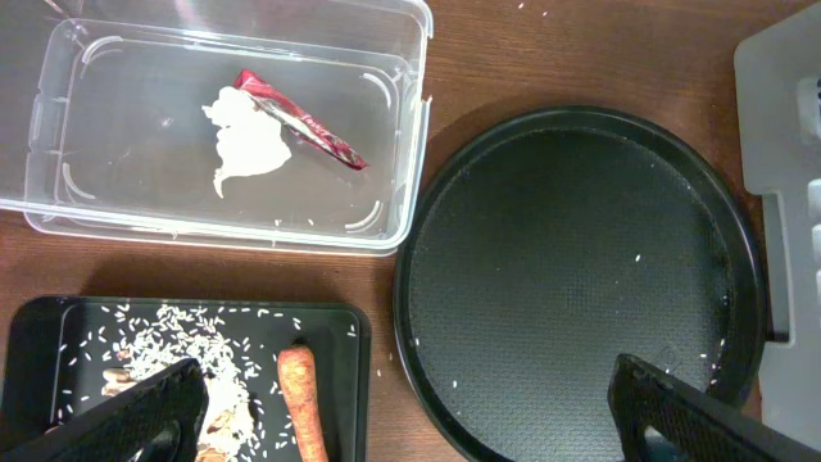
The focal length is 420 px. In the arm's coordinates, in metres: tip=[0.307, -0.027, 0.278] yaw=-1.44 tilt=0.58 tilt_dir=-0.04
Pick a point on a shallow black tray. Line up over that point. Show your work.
Shallow black tray: pixel (55, 321)
Where the gripper would land: (374, 304)
Error right in the picture ≈ -0.261 m
Error up in the picture ≈ -0.014 m
Picture right, in the arm's axes = (cos(yaw), sin(yaw)) = (cos(-1.44), sin(-1.44)) = (0.130, -0.991)
Picture up, in the arm's axes = (-sin(yaw), cos(yaw)) = (0.991, 0.130)
Move = error right · picture right + error up · picture up = -0.261 · (0.130, -0.991) + (-0.014) · (0.991, 0.130) = (-0.048, 0.257) m
Target = tip + move = (0.307, -0.027) + (-0.048, 0.257) = (0.259, 0.230) m
Distance to move = √((-0.048)² + 0.257²) = 0.261 m
Lined up before moving (within 0.02 m)? 0.261 ≥ 0.02, so no
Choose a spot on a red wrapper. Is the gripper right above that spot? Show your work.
Red wrapper: pixel (275, 103)
Where the gripper would land: (374, 304)
Error right in the picture ≈ -0.088 m
Error up in the picture ≈ 0.170 m
Picture right, in the arm's axes = (cos(yaw), sin(yaw)) = (cos(-1.44), sin(-1.44)) = (0.130, -0.991)
Picture up, in the arm's axes = (-sin(yaw), cos(yaw)) = (0.991, 0.130)
Move = error right · picture right + error up · picture up = -0.088 · (0.130, -0.991) + 0.170 · (0.991, 0.130) = (0.157, 0.109) m
Target = tip + move = (0.307, -0.027) + (0.157, 0.109) = (0.464, 0.082) m
Distance to move = √(0.157² + 0.109²) = 0.191 m
Lined up (within 0.02 m)? 0.191 ≥ 0.02, so no
